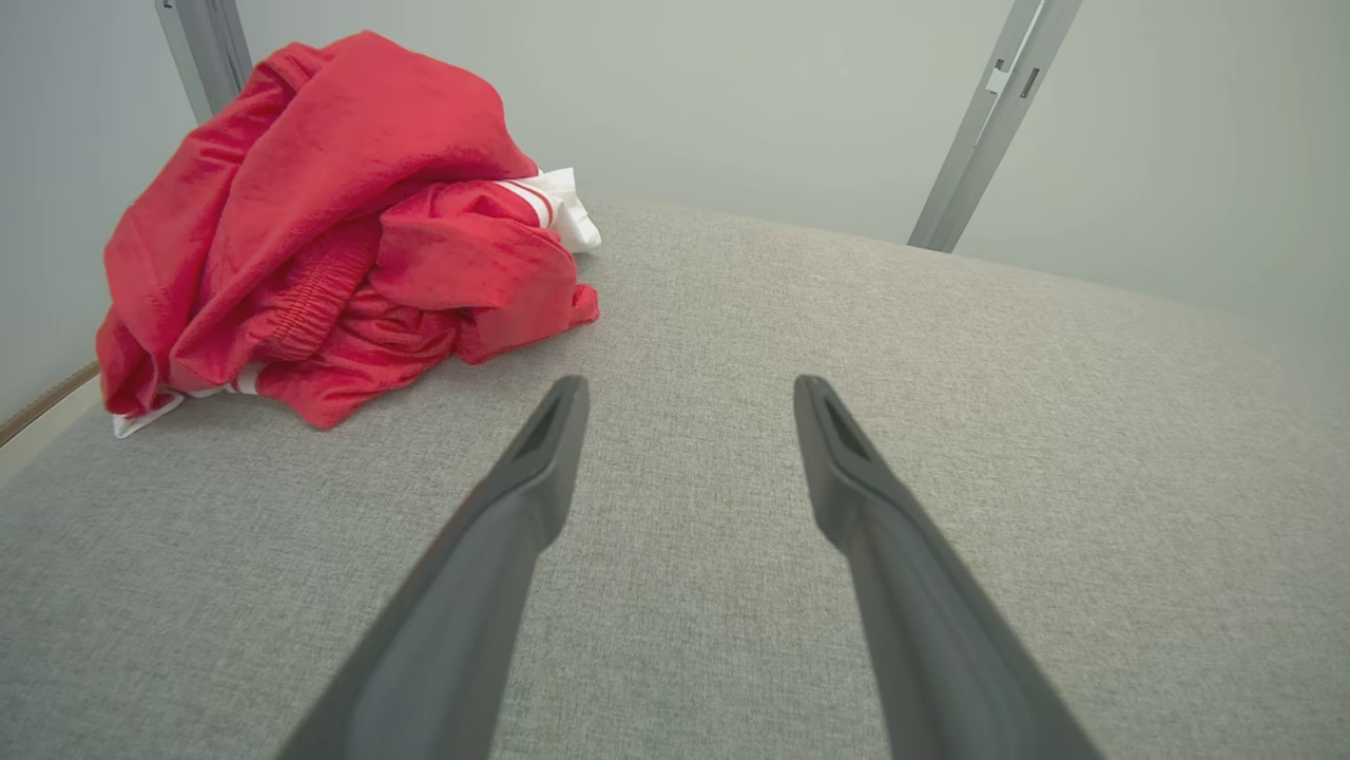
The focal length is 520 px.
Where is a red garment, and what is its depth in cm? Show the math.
Location: (325, 251)
Edge pixels: (244, 88), (370, 398)
Apparent size = sqrt((370 - 244)**2 + (398 - 88)**2) = 335 px
Real size ~ 15.0 cm
Depth = focal length * real size / apparent size = 520 * 15.0 / 335 = 23.3 cm
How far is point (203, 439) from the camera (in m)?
0.219
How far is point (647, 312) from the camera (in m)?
0.317
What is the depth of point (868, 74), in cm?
64.3
